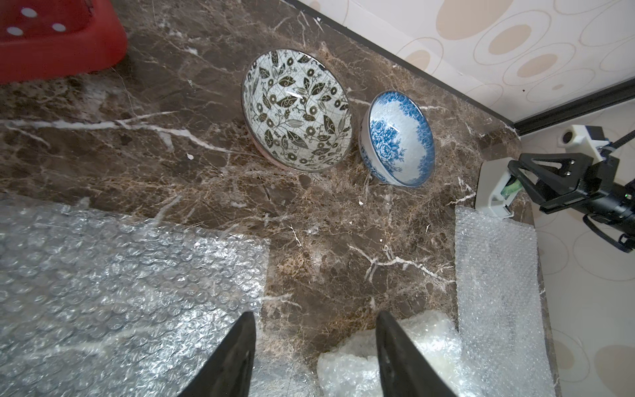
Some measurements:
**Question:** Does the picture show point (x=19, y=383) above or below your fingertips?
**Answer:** below

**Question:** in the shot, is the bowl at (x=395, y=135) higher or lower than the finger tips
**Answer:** higher

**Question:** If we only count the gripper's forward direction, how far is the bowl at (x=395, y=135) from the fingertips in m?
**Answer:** 0.267

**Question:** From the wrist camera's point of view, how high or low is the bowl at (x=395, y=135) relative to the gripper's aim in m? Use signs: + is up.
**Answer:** 0.018

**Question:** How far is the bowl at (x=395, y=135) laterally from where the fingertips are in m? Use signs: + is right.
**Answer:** 0.119

